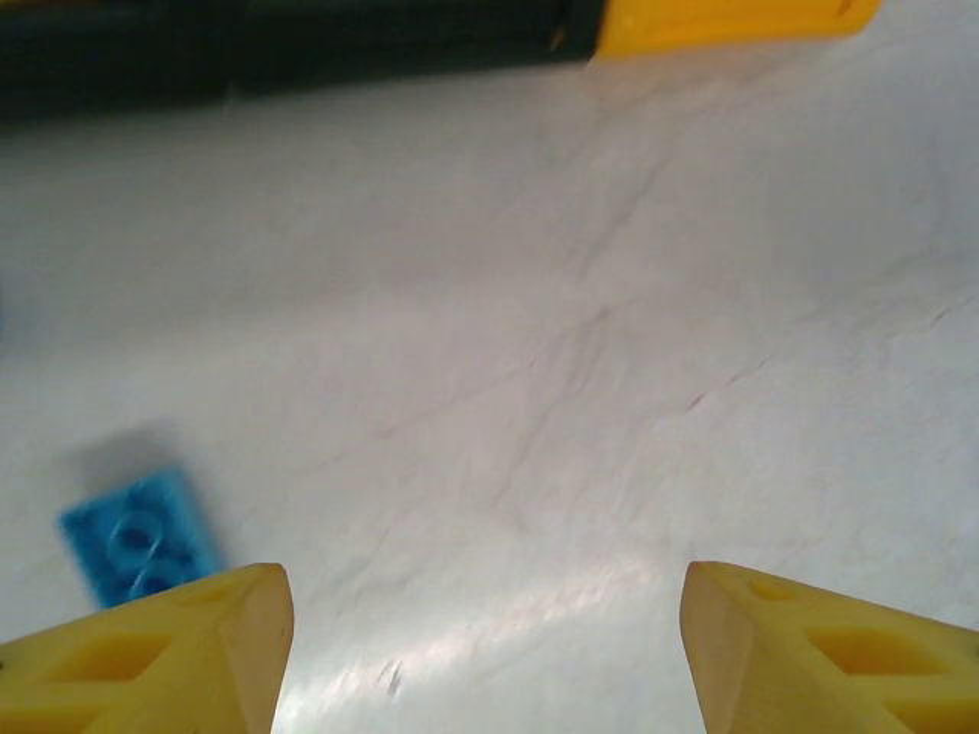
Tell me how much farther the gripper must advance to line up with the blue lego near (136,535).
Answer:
About 2.7 in
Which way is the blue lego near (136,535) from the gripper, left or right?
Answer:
Left
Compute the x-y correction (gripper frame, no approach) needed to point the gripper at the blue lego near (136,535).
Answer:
Left: 4.0 in and down: 1.9 in
